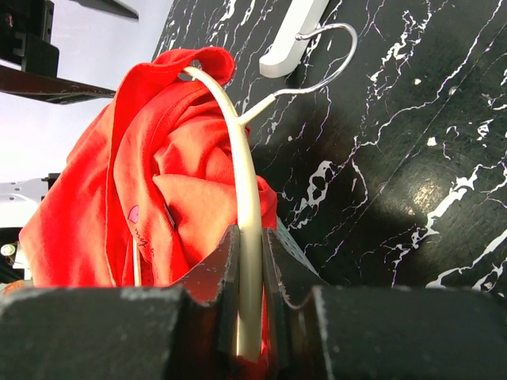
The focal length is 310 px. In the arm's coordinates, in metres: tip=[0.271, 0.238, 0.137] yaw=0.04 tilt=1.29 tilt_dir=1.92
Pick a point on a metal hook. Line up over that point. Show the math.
Metal hook: at (341, 25)
Going straight down, the gripper lands at: (377, 250)
Gap right in the picture ≈ -0.002 m
Gap up in the picture ≈ 0.201 m
Picture right, in the arm's axes = (cos(yaw), sin(yaw)) = (cos(0.04), sin(0.04)) = (0.999, 0.040)
Picture up, in the arm's axes = (-sin(yaw), cos(yaw)) = (-0.040, 0.999)
Move = gap right · picture right + gap up · picture up = -0.002 · (0.999, 0.040) + 0.201 · (-0.040, 0.999) = (-0.010, 0.201) m
New position = tip + move = (0.271, 0.238) + (-0.010, 0.201) = (0.261, 0.439) m
Distance to move = √((-0.010)² + 0.201²) = 0.201 m
Lined up before moving (within 0.02 m)? 0.201 ≥ 0.02, so no
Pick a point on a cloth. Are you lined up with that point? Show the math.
Cloth: at (155, 150)
Going straight down, the gripper lands at: (377, 250)
Gap right in the picture ≈ -0.088 m
Gap up in the picture ≈ 0.070 m
Picture right, in the arm's axes = (cos(yaw), sin(yaw)) = (cos(0.04), sin(0.04)) = (0.999, 0.040)
Picture up, in the arm's axes = (-sin(yaw), cos(yaw)) = (-0.040, 0.999)
Move = gap right · picture right + gap up · picture up = -0.088 · (0.999, 0.040) + 0.070 · (-0.040, 0.999) = (-0.091, 0.066) m
New position = tip + move = (0.271, 0.238) + (-0.091, 0.066) = (0.180, 0.304) m
Distance to move = √((-0.091)² + 0.066²) = 0.112 m
Lined up (within 0.02 m)? 0.112 ≥ 0.02, so no
